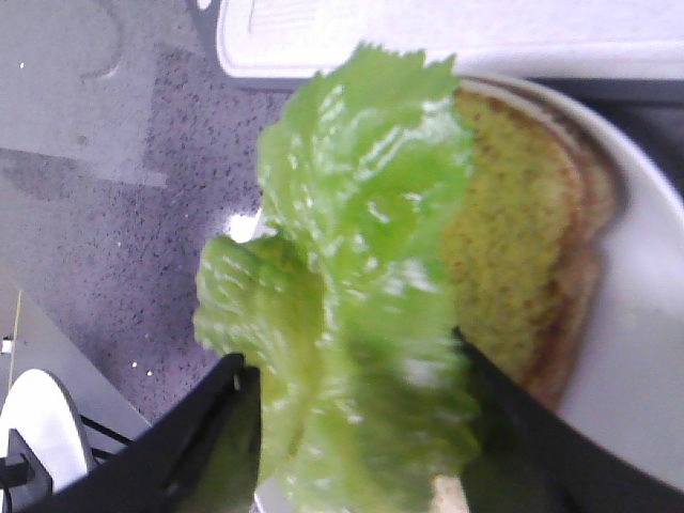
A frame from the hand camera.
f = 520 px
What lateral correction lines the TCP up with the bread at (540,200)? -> right 4.7 cm
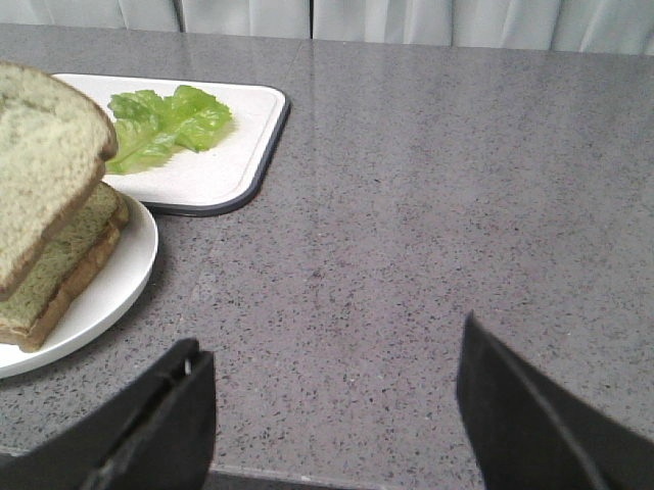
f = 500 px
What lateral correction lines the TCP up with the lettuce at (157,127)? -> left 16.8 cm
